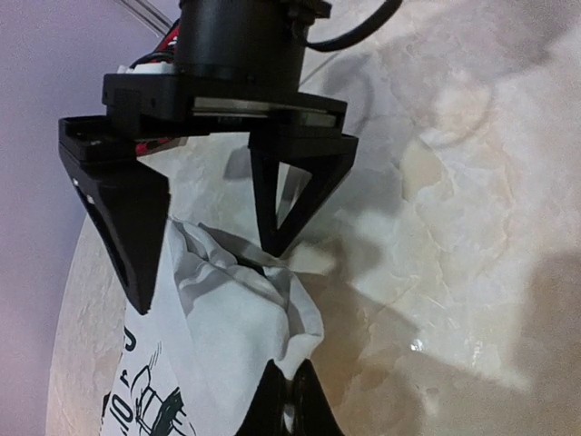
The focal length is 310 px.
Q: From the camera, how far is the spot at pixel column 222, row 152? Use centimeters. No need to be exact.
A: 28 centimeters.
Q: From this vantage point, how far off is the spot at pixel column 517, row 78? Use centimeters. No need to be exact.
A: 14 centimeters.
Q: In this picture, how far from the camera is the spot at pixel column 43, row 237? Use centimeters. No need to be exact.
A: 40 centimeters.
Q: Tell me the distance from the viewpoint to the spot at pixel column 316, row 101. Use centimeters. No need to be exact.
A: 12 centimeters.
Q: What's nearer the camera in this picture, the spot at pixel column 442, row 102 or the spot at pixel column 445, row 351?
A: The spot at pixel column 445, row 351.
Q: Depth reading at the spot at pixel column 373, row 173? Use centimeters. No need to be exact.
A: 18 centimeters.
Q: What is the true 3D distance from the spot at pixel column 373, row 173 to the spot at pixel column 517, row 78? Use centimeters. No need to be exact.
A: 12 centimeters.
